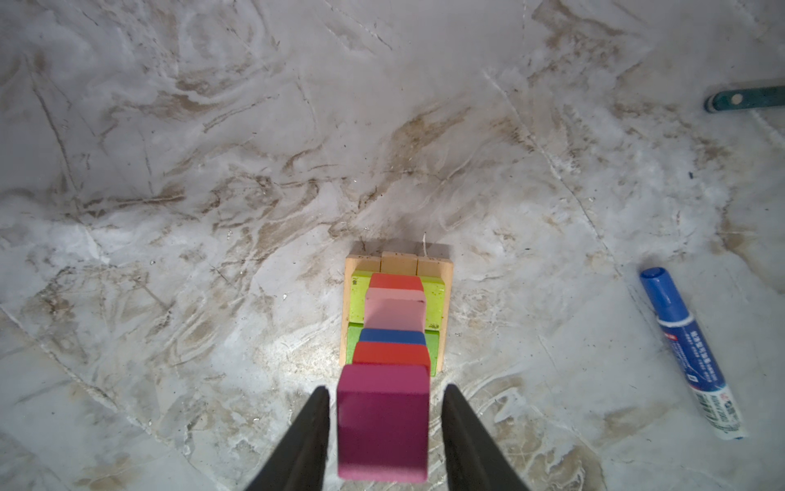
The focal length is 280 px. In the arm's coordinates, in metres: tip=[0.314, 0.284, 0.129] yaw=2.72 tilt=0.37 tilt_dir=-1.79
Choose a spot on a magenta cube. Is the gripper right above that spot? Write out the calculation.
Magenta cube: pixel (382, 424)
Going straight down, the gripper lands at: (383, 401)
Error right in the picture: about 0.000 m
Error up in the picture: about -0.003 m
Picture right, in the arm's axes = (cos(yaw), sin(yaw)) = (cos(2.72), sin(2.72)) = (-0.912, 0.409)
Picture up, in the arm's axes = (-sin(yaw), cos(yaw)) = (-0.409, -0.912)
Move = error right * picture right + error up * picture up = 0.000 * (-0.912, 0.409) + (-0.003) * (-0.409, -0.912) = (0.001, 0.003) m
New position = tip + move = (0.314, 0.284) + (0.001, 0.003) = (0.315, 0.287) m
Distance to move = sqrt(0.001^2 + 0.003^2) = 0.003 m
Lined up (within 0.02 m)? 0.003 < 0.02, so yes
